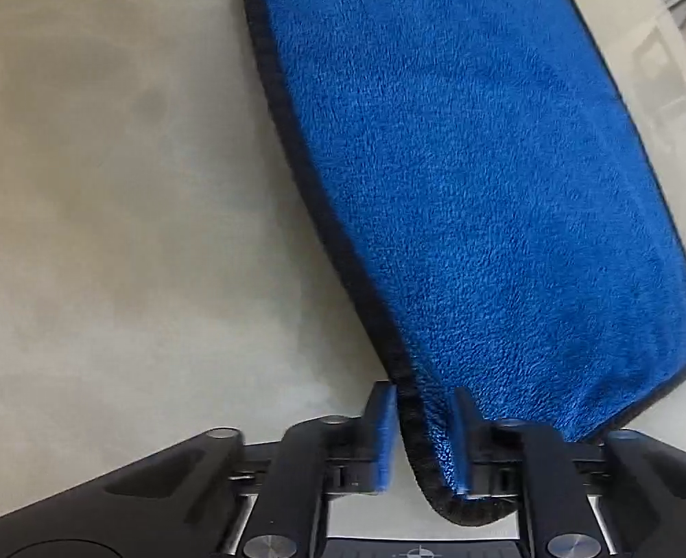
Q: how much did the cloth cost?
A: i can't tell what it cost from a photo.
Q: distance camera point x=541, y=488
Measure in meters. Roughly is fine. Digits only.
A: 0.07
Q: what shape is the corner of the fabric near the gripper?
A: it's a rounded corner.
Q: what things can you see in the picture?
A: there's a blue cloth with a dark border, a pale surface under it, a black two-fingered gripper and part of a pale, see-through-looking item at the top right.
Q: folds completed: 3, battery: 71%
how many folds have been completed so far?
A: 3 folds have been completed.
